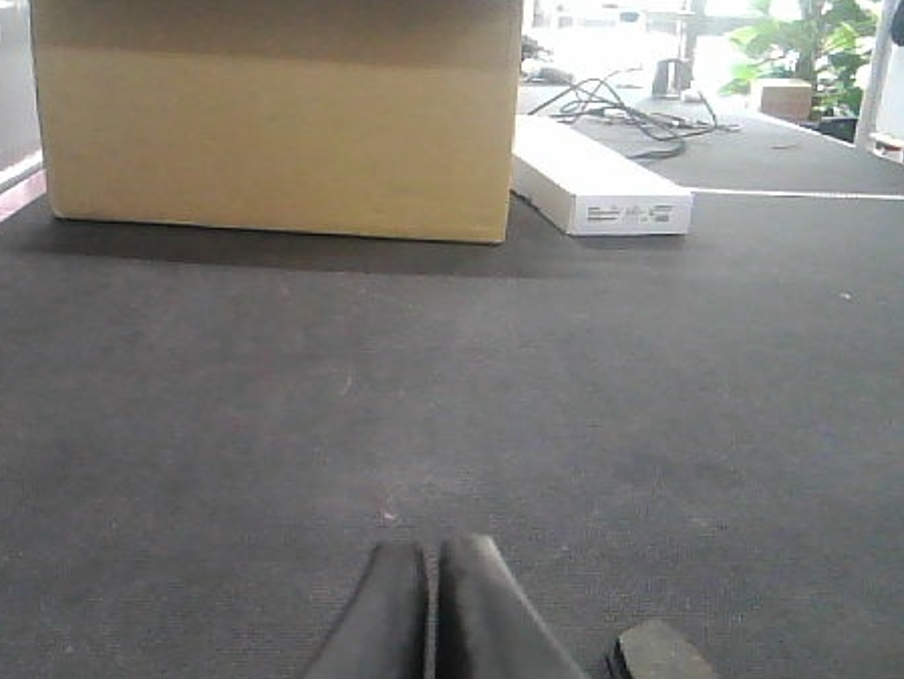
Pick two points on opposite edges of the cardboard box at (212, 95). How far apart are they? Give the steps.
Actual size ≈ 44.5 cm
Edge pixels: (40, 85), (512, 113)
Size in pixels = √((512 − 40)² + (113 − 85)²) = 473 px
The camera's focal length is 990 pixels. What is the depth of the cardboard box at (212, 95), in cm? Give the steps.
Distance = focal length × actual size ÷ size in pixels = 990 × 44.5 ÷ 473 = 93.1 cm
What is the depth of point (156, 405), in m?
0.601
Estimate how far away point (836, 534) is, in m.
0.499
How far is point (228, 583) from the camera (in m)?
0.433
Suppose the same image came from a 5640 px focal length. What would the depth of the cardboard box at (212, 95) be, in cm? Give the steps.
Distance = focal length × actual size ÷ size in pixels = 5640 × 44.5 ÷ 473 = 530.6 cm
